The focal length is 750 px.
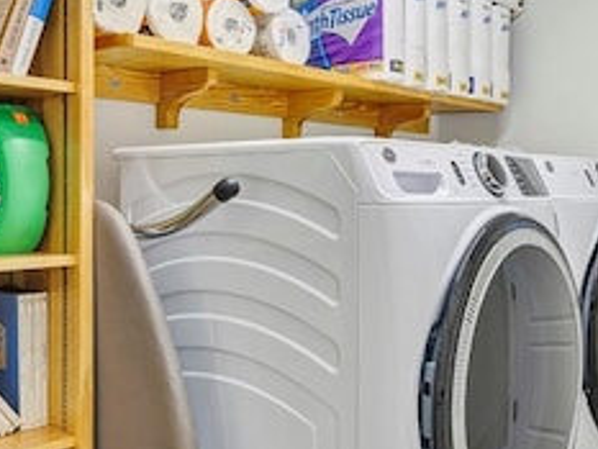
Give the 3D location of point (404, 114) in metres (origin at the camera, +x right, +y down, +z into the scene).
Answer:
(0.38, -0.39, 2.63)

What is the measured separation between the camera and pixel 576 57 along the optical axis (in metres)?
2.57

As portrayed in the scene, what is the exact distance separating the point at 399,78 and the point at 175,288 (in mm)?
943

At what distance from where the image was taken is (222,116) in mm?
2186

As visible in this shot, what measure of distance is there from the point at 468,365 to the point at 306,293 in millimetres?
324

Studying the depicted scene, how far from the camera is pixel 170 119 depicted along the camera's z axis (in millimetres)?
1973

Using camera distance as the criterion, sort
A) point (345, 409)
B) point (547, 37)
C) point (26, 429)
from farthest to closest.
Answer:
point (547, 37) > point (26, 429) > point (345, 409)

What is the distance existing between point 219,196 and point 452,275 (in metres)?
0.46

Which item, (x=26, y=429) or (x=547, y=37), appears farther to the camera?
(x=547, y=37)

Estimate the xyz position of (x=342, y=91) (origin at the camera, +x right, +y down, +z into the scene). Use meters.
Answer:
(0.13, -0.38, 2.12)

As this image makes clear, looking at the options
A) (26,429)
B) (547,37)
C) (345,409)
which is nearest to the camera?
(345,409)

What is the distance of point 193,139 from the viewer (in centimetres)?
208

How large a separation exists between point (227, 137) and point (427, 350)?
1.13m

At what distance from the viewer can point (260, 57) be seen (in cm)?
191

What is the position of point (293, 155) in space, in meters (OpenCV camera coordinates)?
(-0.01, -0.12, 1.33)

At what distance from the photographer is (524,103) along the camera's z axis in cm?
272

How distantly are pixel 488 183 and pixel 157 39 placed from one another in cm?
78

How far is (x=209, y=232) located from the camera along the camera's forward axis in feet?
4.90

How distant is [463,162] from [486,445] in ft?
1.89

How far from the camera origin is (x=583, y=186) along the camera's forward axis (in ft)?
5.91

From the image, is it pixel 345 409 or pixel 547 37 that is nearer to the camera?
pixel 345 409

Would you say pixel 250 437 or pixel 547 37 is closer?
pixel 250 437

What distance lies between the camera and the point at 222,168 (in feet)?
4.78
